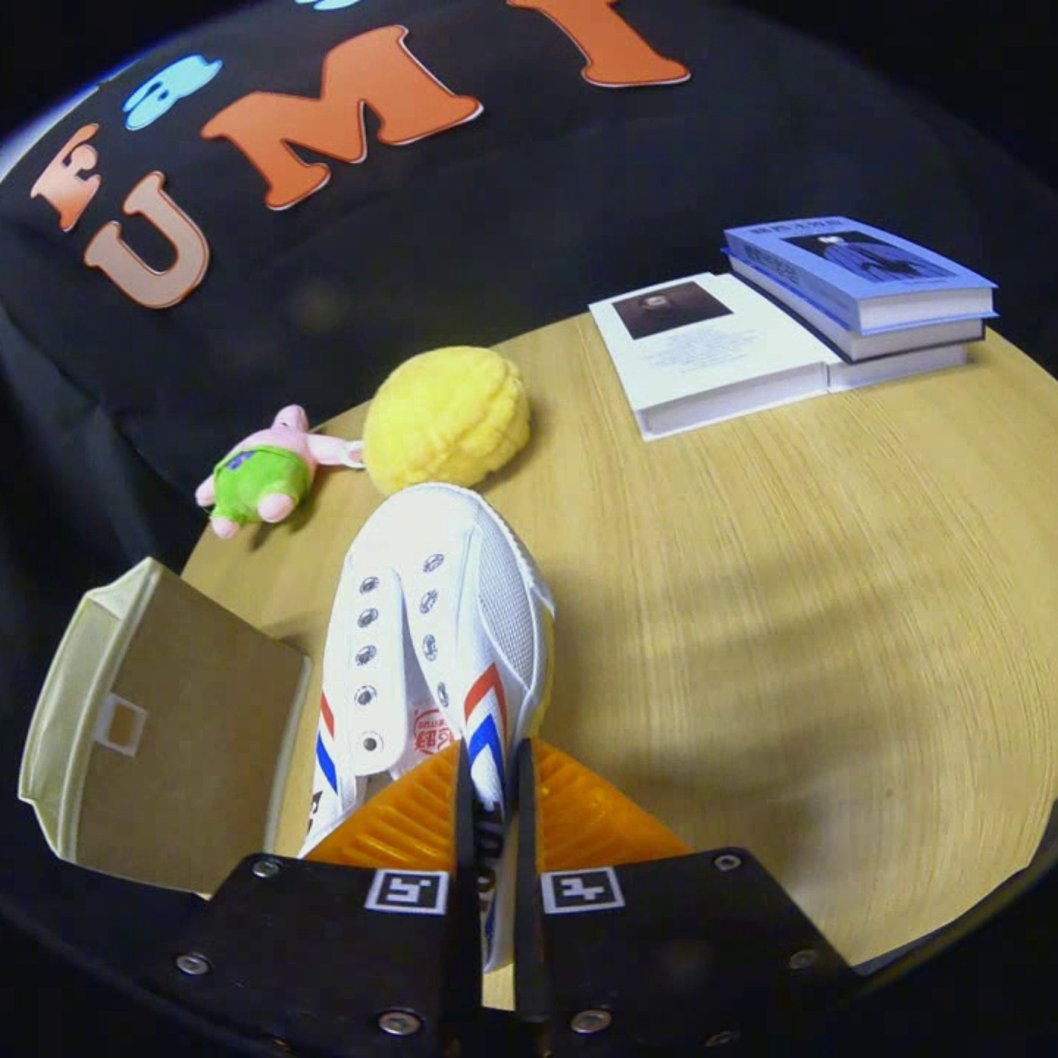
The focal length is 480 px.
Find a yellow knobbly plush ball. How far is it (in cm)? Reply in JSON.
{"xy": [448, 413], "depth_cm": 36.3}
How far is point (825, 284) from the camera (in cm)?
24.5
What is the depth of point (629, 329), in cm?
41.0
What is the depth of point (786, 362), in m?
0.29
